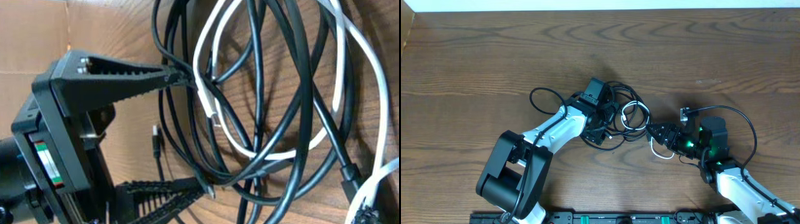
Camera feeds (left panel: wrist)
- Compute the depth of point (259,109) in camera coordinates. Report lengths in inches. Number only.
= 7.2
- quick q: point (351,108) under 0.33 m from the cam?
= yep
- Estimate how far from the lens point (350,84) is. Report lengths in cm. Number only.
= 13.5
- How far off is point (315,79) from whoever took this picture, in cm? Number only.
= 15.5
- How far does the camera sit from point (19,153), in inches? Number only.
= 7.5
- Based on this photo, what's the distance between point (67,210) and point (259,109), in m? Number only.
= 0.129
